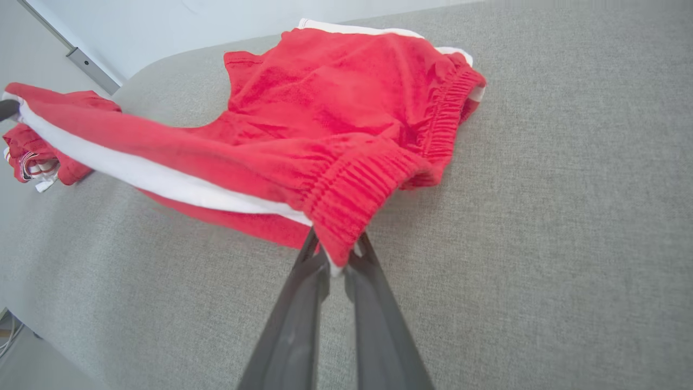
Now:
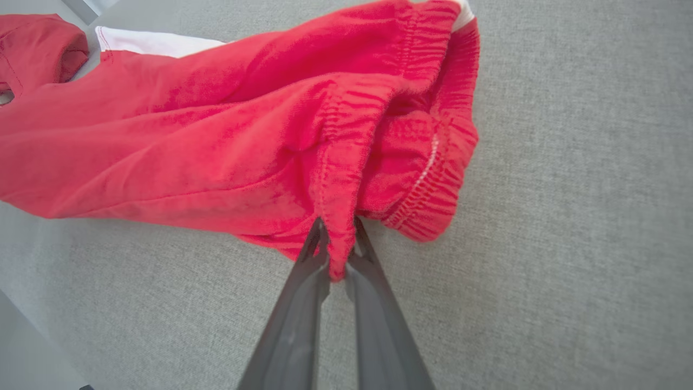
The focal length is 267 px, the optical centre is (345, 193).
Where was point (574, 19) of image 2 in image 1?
[518, 91]
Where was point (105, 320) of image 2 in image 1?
[167, 353]
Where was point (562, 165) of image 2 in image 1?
[515, 204]
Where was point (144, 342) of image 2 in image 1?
[205, 367]
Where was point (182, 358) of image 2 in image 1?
[240, 376]
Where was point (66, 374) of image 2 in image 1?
out of view
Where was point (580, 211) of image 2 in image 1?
[530, 237]
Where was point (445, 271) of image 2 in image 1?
[439, 288]
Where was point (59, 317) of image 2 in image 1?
[121, 355]
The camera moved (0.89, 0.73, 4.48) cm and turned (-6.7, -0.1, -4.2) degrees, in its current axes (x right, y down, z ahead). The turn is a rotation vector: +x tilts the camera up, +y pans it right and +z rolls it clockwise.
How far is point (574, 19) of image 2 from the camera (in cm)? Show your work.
In image 1: (518, 91)
Lens distortion: too large to triangulate
Depth ≈ 13.7 cm
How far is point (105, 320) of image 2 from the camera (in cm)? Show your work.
In image 1: (167, 353)
Lens distortion: too large to triangulate
Depth ≈ 15.1 cm
